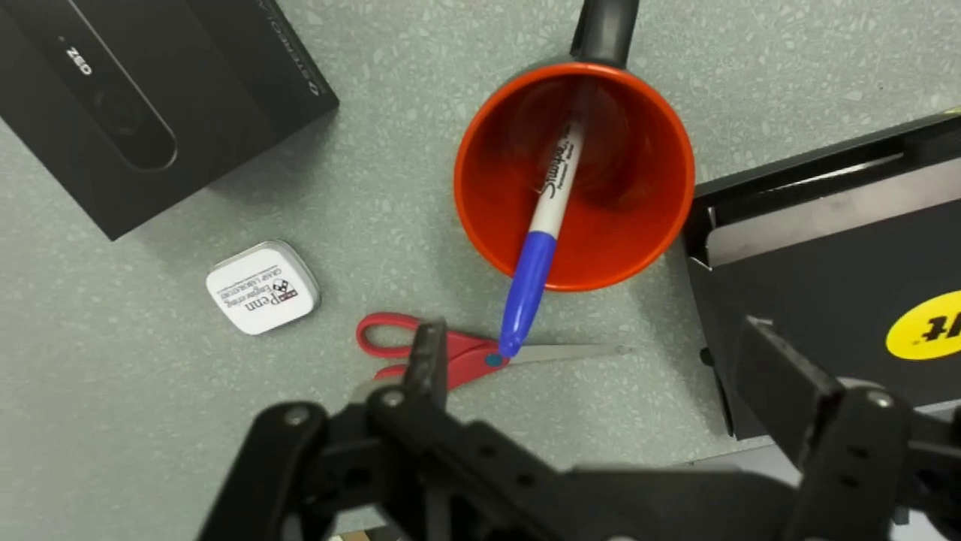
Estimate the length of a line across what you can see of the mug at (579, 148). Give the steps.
Physical size ~ 8.4 cm
Edge pixels: (454, 194), (676, 114)
Apparent size = sqrt((676 - 454)**2 + (194 - 114)**2) = 236 px
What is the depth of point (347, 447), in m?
0.11
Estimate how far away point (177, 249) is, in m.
0.34
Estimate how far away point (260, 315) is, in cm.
34.1
